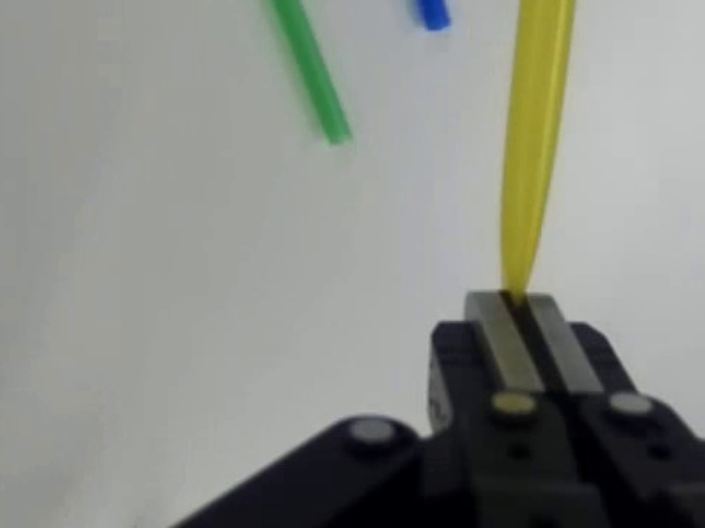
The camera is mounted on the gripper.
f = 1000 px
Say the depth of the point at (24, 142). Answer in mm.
300 mm
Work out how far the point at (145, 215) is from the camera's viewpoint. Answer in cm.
32.1 cm
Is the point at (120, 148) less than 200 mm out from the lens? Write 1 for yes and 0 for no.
0
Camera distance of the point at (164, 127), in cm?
31.2 cm
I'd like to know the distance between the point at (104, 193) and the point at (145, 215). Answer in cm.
1.5 cm
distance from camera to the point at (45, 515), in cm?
35.2 cm
